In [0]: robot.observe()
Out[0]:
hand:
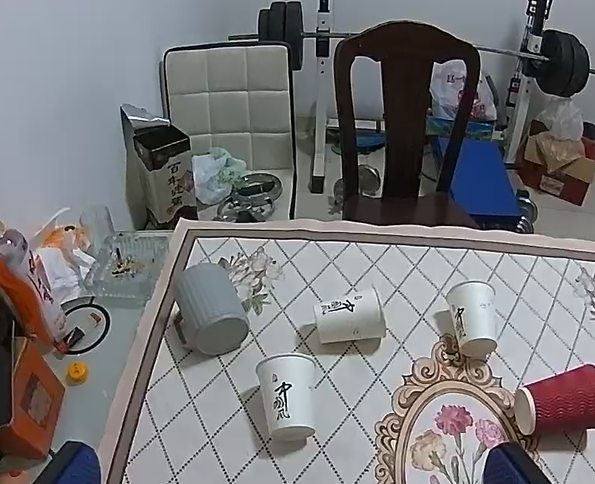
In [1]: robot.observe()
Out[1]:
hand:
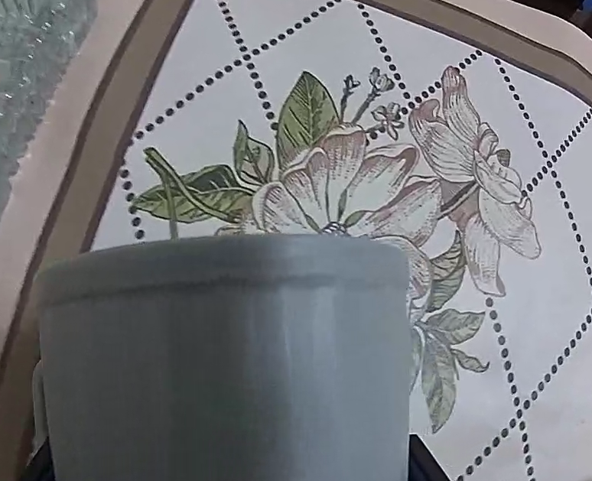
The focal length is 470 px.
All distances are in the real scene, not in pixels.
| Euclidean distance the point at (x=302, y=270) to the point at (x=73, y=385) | 4.3 cm. |
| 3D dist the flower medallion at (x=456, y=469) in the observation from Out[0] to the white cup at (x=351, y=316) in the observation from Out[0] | 23.7 cm. |
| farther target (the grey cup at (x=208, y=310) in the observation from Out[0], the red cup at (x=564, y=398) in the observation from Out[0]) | The grey cup. |
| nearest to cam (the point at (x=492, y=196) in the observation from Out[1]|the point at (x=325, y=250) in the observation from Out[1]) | The point at (x=325, y=250) in the observation from Out[1]. |
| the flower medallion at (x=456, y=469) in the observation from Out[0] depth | 48.7 cm. |
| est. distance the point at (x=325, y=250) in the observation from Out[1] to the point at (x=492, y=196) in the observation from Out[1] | 15.0 cm. |
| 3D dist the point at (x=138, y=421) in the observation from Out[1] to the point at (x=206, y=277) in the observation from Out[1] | 2.5 cm. |
